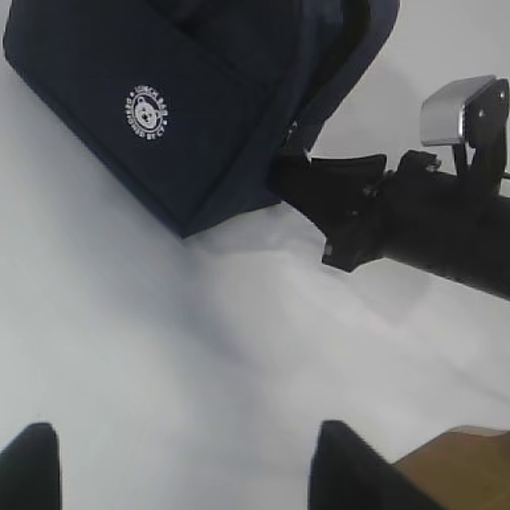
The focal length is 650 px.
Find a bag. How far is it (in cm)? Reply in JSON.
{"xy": [188, 93], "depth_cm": 37.5}
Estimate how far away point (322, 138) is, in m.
0.57
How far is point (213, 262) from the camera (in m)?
0.48
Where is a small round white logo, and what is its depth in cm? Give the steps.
Position in the image: (146, 111)
Edges: (135, 89), (158, 136)
Size in the image = √((158 − 135)² + (136 − 89)²) = 52 px
Actual size ≈ 3.2 cm
Depth = focal length × actual size / size in the image = 650 × 3.2 / 52 = 40.0 cm
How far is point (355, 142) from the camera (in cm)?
58.3
